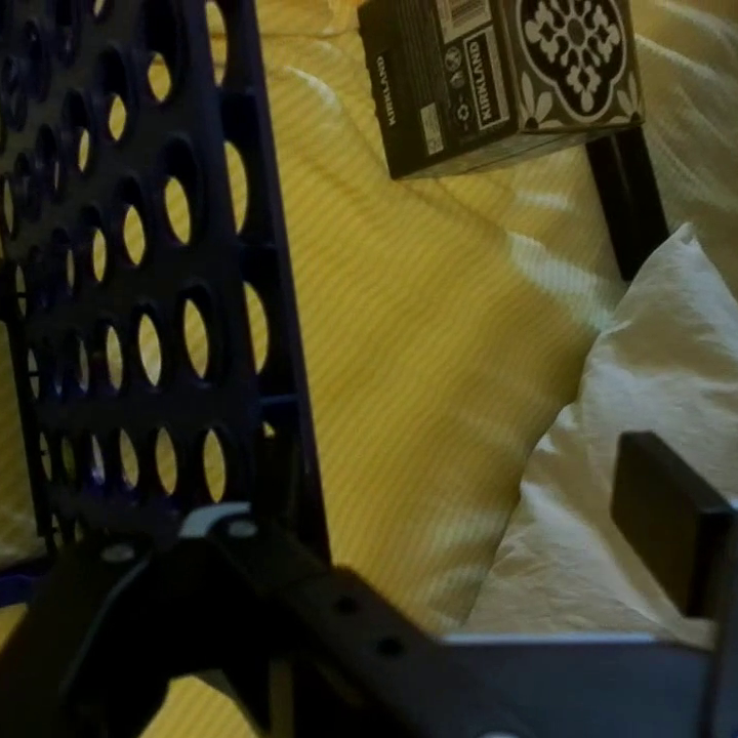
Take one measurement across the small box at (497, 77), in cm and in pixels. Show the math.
Real size ≈ 17.4 cm
Opposite edges: (372, 91), (636, 63)
Size in the image = √((636 - 372)² + (91 - 63)²) = 265 px
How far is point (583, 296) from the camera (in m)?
0.61
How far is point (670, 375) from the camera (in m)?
0.52
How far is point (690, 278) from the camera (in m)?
0.54
